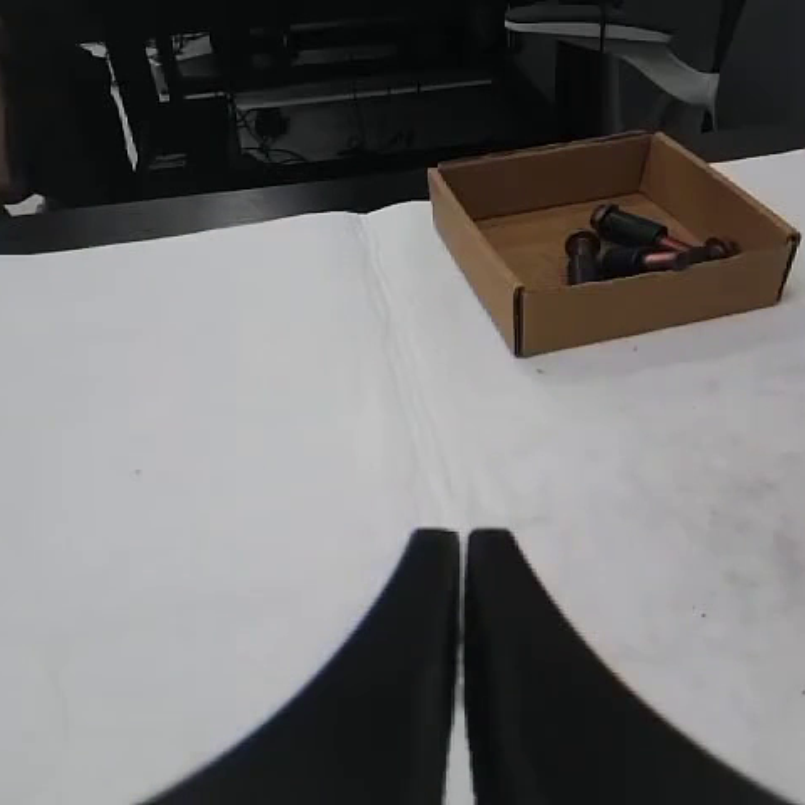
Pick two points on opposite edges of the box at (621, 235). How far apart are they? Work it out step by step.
Actual size ≈ 16.7 cm
Edge pixels: (458, 265), (768, 209)
Apparent size = sqrt((768 - 458)^2 + (265 - 209)^2) = 315 px
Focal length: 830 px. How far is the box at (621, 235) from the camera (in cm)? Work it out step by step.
Distance = focal length * actual size / apparent size = 830 * 16.7 / 315 = 44.0 cm
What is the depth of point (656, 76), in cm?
128.9
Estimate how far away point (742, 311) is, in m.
0.43
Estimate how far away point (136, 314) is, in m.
0.45
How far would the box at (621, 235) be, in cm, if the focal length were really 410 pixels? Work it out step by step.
Distance = focal length * actual size / apparent size = 410 * 16.7 / 315 = 21.7 cm
